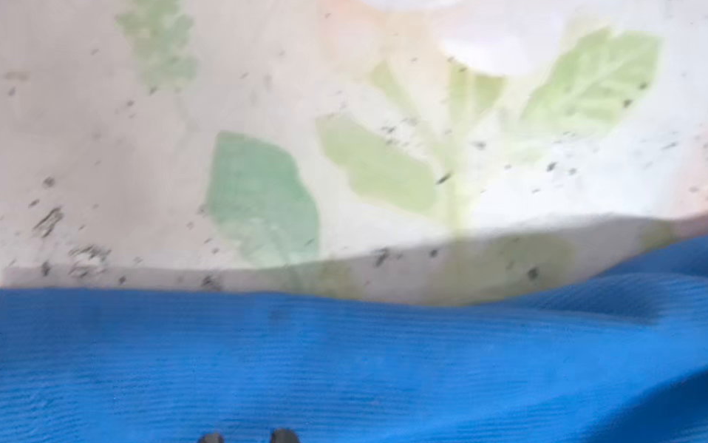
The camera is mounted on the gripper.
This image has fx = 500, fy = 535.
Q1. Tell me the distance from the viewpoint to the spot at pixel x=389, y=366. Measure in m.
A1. The depth is 0.152 m.

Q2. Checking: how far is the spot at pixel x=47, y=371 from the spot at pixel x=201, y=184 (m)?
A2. About 0.064 m.

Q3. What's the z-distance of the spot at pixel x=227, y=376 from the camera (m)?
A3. Looks like 0.139 m.

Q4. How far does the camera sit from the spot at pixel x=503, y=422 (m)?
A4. Close to 0.170 m.

